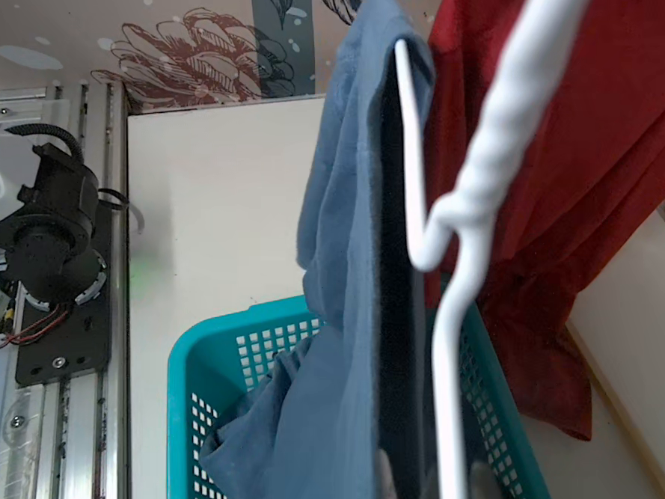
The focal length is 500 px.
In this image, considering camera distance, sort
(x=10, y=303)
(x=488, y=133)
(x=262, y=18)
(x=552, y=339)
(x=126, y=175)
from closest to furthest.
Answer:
(x=488, y=133), (x=552, y=339), (x=10, y=303), (x=126, y=175), (x=262, y=18)

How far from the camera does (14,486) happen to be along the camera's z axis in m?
0.51

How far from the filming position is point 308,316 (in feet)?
1.56

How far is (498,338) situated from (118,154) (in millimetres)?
528

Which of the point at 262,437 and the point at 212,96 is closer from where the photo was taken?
the point at 262,437

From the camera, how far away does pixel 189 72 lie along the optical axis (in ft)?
2.65

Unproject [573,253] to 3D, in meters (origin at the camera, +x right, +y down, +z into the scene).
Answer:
(0.283, 0.006, 0.548)

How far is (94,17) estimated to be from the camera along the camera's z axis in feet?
2.39

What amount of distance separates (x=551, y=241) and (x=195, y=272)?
15.96 inches

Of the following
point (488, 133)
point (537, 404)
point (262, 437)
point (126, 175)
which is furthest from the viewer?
point (126, 175)

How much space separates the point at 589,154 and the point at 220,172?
0.48 m

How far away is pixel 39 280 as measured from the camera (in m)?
0.55

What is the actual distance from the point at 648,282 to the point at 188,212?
601 millimetres

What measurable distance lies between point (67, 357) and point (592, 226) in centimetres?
54.0

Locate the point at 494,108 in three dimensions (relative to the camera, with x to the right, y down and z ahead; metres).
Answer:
(0.020, -0.016, 0.058)

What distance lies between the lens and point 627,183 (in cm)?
46.7

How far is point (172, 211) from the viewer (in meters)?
0.68

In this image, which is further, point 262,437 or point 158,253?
point 158,253

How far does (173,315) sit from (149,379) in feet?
0.22

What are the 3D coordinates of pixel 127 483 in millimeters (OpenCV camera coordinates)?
(-170, 189, 521)

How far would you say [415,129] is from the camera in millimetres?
119

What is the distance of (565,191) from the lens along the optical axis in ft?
1.48

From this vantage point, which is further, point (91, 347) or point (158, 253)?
point (158, 253)
